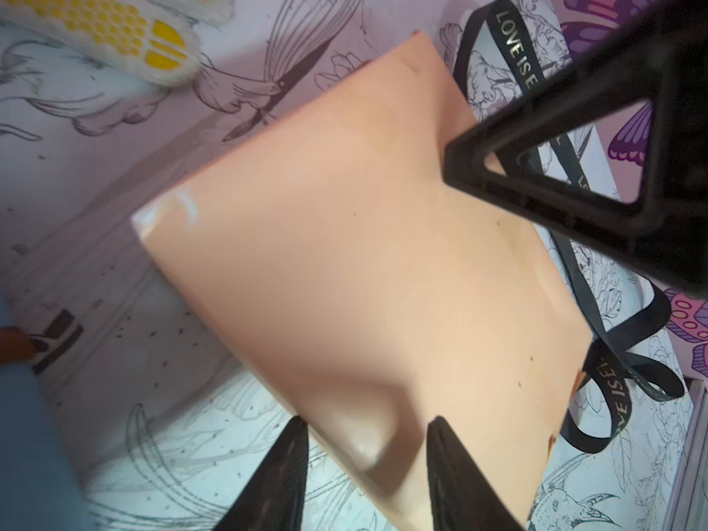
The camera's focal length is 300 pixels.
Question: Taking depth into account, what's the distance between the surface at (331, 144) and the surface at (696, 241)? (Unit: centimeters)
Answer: 9.2 centimeters

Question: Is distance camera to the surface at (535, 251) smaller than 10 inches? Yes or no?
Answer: yes

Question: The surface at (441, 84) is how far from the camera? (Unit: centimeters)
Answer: 12.2 centimeters

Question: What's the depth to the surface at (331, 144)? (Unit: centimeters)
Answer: 9.5 centimeters

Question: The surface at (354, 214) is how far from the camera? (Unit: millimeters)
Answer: 96 millimeters

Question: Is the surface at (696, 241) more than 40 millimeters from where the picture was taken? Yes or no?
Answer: yes

